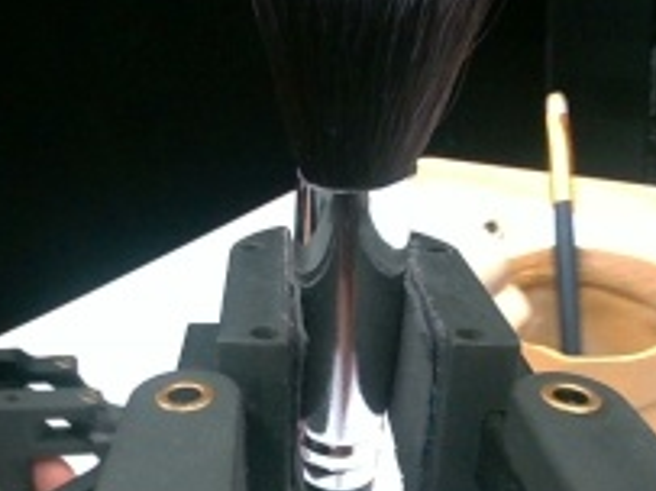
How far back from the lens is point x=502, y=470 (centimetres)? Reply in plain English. 7.7 cm from the camera.
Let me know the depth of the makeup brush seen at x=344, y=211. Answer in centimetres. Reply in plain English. 8.7 cm.
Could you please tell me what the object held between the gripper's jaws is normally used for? Applying makeup powder
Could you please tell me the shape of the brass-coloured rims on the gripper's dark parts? They are round, like small rings.
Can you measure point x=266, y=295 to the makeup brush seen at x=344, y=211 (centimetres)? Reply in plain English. Looks like 1.4 cm.
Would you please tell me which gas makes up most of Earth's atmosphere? Nitrogen makes up most of Earth's atmosphere.
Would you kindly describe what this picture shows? A dark gripper holds a shiny silver-handled item with black bristles above a pale surface, with a slimmer item standing in a round opening to the right.
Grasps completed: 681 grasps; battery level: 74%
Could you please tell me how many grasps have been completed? 681 grasps
